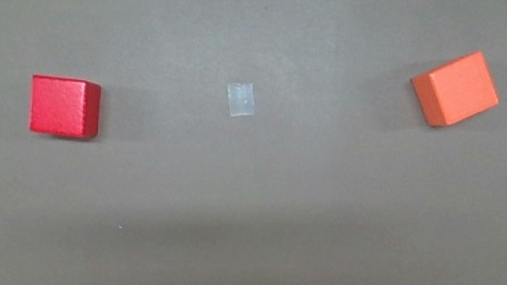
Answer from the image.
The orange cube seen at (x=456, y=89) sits 46.3 centimeters from the camera.
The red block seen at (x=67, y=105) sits 47.2 centimeters from the camera.
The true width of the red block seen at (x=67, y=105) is 6.1 centimeters.
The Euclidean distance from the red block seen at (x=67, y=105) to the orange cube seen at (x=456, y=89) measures 34.1 centimeters.
